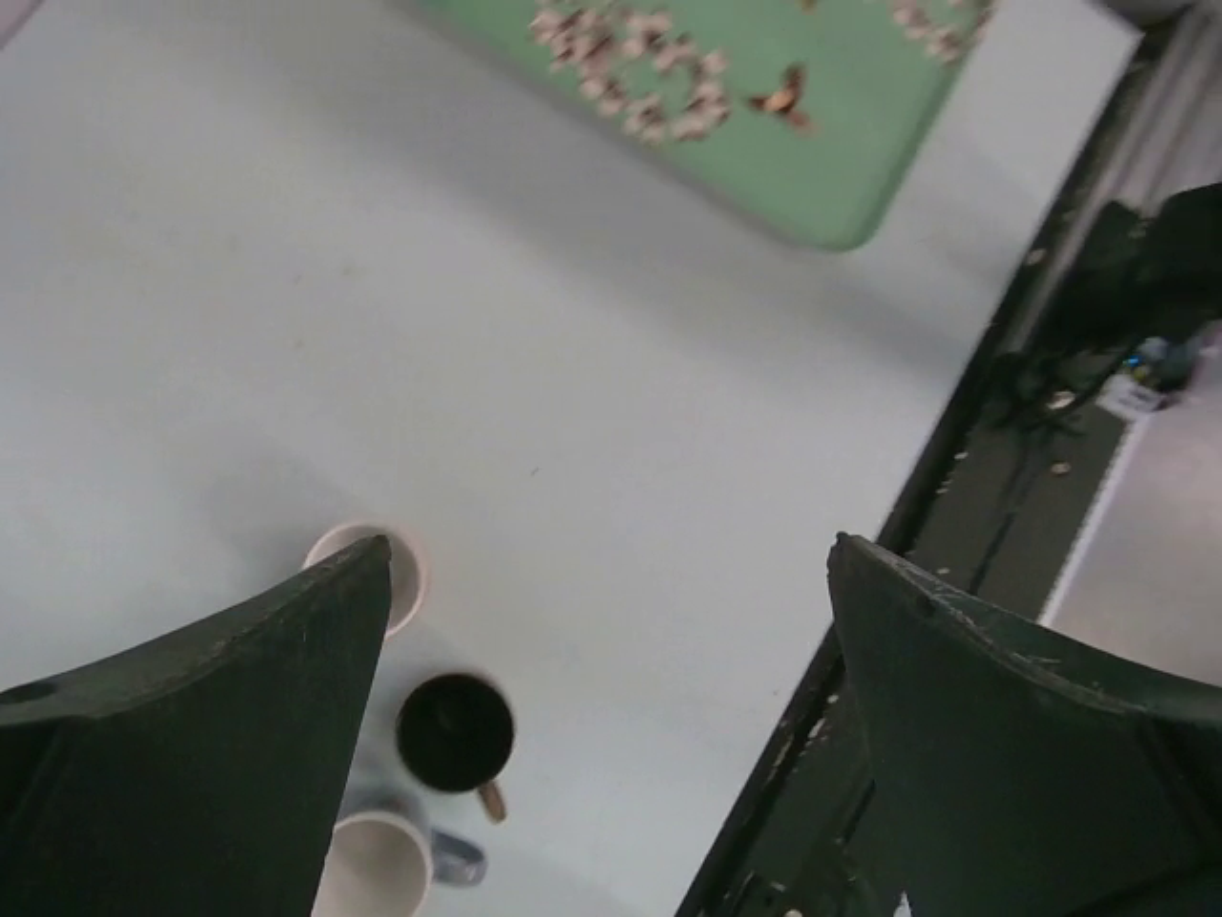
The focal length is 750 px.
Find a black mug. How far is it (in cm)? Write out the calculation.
Location: (455, 730)
Endpoints: (448, 791), (462, 674)
Size in pixels = √((462 - 448)² + (791 - 674)²) = 118 px
Actual size ≈ 6.4 cm
Distance = focal length · actual size / size in pixels = 750 · 6.4 / 118 = 40.7 cm
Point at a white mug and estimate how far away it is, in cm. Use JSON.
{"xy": [388, 858], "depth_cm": 42.2}
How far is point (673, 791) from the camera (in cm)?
51.8
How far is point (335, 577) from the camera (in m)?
0.121
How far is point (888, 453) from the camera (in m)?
0.570
